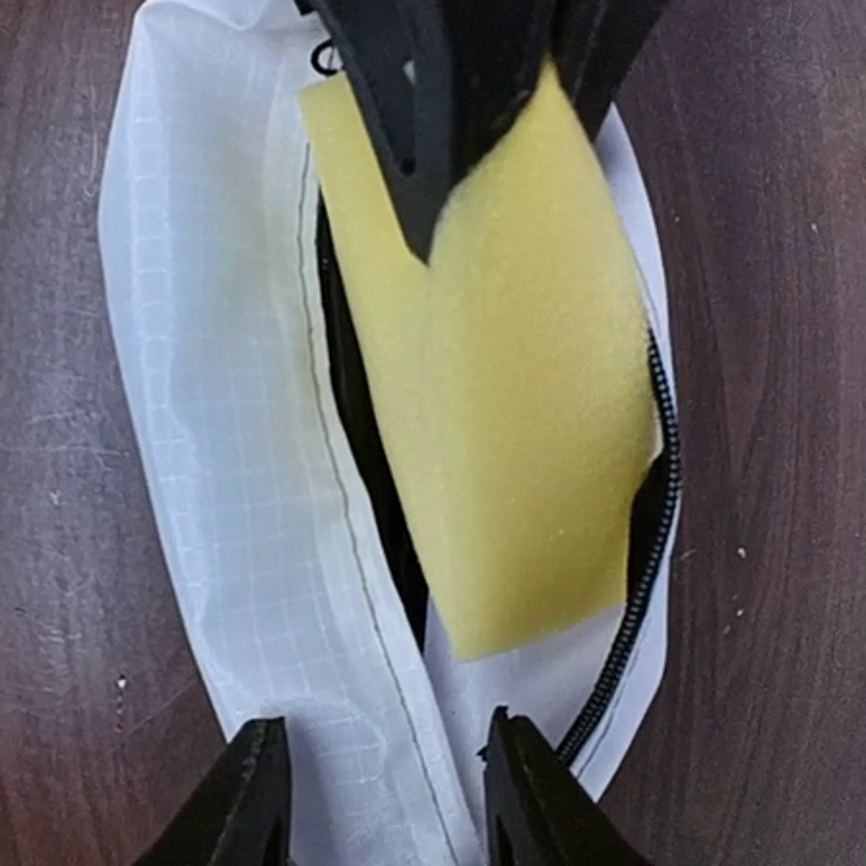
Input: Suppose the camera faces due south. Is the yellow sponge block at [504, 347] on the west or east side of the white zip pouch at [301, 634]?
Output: west
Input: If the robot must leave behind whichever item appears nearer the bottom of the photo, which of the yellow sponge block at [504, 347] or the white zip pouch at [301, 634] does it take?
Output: the yellow sponge block
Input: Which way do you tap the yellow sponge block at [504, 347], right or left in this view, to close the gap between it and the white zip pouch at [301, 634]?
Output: left
